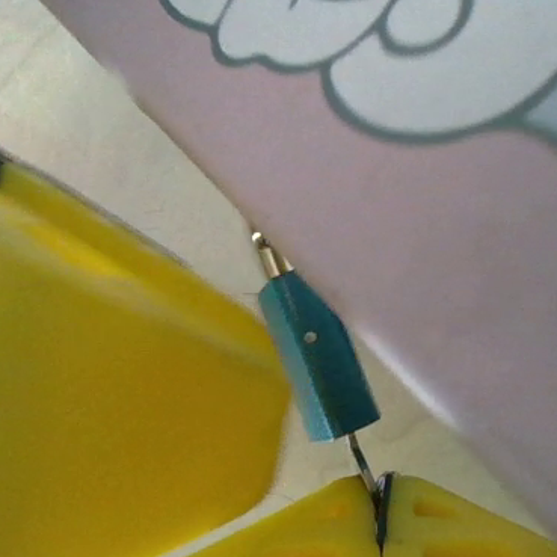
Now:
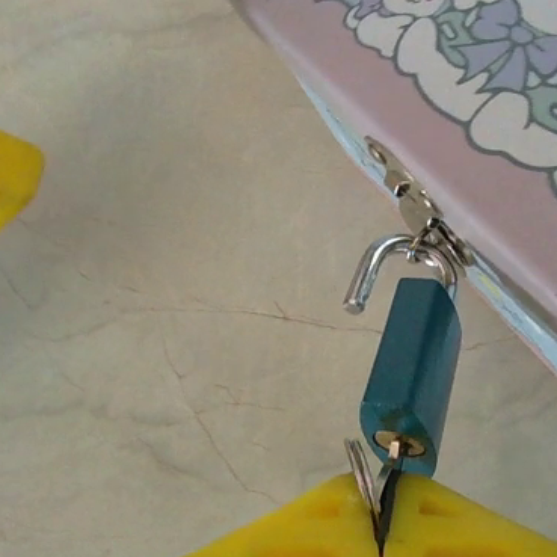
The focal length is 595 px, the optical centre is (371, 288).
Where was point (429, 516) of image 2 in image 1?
on the gripper
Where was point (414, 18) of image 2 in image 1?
out of view
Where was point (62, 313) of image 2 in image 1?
hidden
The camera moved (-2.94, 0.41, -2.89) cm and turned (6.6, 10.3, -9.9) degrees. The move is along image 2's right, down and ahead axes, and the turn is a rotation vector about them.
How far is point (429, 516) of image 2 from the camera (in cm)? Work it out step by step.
Same point in image 1: it moves with the camera, so can't triangulate
Depth by eye ≈ 7.7 cm
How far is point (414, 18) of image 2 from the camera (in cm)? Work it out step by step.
Same point in image 1: out of view, so can't triangulate
Depth by eye ≈ 10.9 cm
